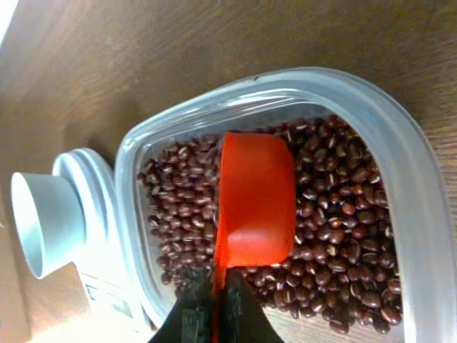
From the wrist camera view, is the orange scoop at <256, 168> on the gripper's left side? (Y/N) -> N.
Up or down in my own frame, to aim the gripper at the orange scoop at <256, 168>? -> Up.
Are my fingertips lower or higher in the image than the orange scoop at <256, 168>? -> Lower.
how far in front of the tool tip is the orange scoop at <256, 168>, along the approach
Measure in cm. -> 3.3 centimeters.
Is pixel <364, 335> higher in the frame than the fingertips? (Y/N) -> N.
